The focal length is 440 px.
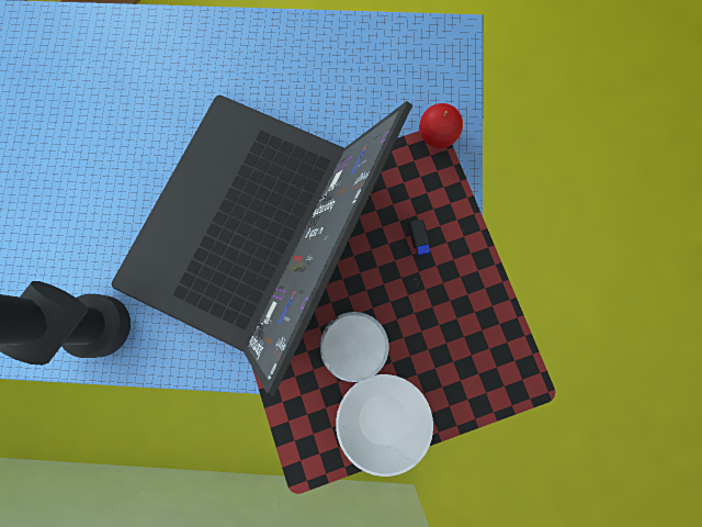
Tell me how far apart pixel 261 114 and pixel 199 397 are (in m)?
0.995

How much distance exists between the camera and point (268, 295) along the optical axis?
59.2 cm

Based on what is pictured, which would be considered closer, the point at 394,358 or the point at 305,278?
the point at 305,278

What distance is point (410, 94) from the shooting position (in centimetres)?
65.3

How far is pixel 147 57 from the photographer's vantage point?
67.4 cm

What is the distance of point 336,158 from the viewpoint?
0.624 meters

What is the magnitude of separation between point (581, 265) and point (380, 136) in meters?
1.154

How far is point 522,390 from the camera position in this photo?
574 mm

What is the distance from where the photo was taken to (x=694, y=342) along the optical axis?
1333 mm

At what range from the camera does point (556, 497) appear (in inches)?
49.83

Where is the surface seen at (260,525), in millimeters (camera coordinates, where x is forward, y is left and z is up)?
(946, 195, -563)

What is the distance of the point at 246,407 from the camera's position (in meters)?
1.329

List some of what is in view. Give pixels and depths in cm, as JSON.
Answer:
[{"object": "laptop", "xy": [253, 230], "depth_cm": 60.8}, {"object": "plug", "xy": [419, 236], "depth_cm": 59.7}, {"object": "bowl", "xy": [384, 425], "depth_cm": 56.7}, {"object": "jar", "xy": [354, 347], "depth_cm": 45.7}]

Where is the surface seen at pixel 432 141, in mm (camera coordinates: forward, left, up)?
(602, -112, 168)

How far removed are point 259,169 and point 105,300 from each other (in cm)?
26.8

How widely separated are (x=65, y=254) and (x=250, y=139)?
0.308 metres

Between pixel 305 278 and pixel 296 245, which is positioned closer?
pixel 305 278
